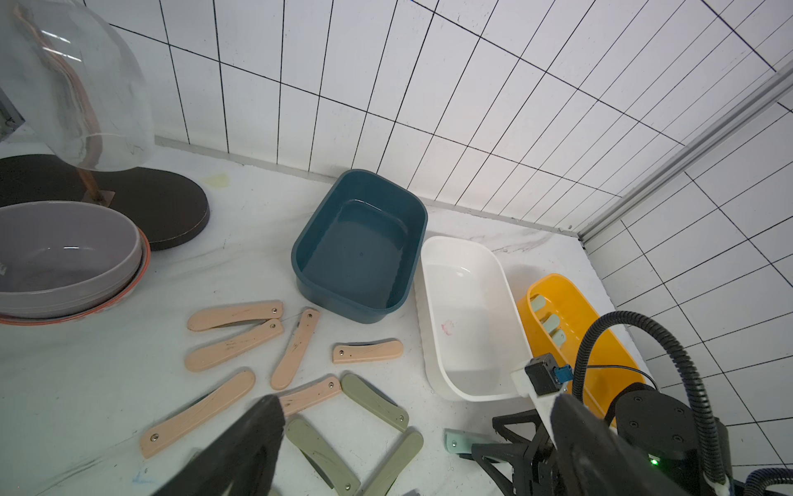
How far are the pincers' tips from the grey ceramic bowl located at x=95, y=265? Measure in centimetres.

37.9 centimetres

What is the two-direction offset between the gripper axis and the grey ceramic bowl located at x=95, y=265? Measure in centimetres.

left: 32.5 centimetres, then down: 5.5 centimetres

